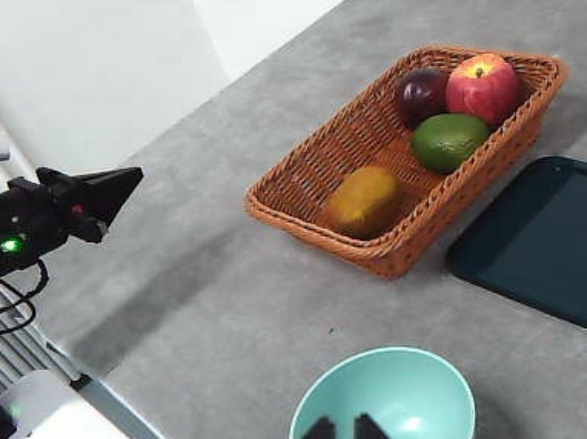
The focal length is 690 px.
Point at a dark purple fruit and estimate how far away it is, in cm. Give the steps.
Pixel: (418, 94)
Endpoints: (395, 98), (444, 98)
Size in pixels = 444 - 395 = 49 px
Actual size ≈ 5.1 cm
Distance = focal length × actual size / size in pixels = 690 × 5.1 / 49 = 71.8 cm
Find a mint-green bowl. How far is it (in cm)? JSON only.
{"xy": [415, 396], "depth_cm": 47.8}
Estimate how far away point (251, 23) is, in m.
1.506
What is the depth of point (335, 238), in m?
0.565
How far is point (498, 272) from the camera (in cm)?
56.0
